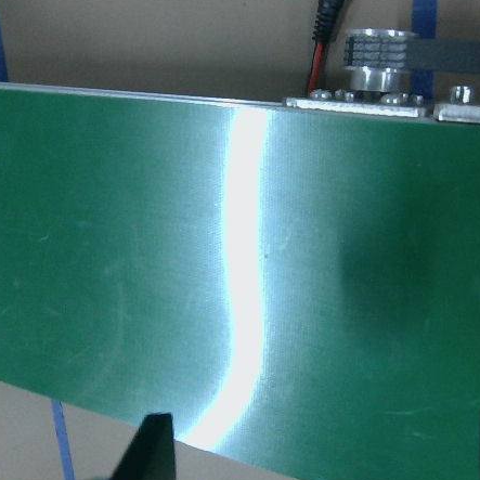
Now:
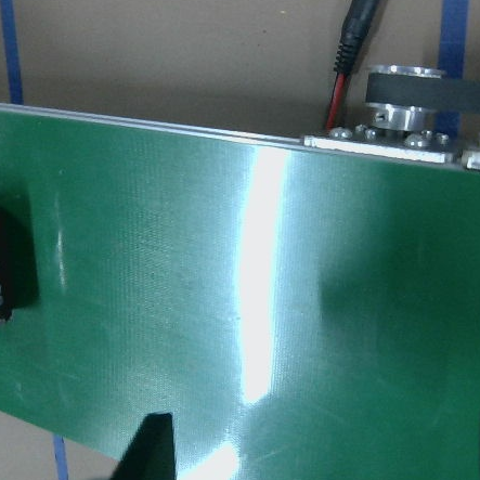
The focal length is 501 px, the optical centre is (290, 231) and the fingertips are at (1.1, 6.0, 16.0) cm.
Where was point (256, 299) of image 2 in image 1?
[244, 260]
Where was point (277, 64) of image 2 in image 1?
[258, 35]
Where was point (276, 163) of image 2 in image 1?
[257, 122]
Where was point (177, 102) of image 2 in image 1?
[162, 76]
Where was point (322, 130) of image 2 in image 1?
[304, 94]
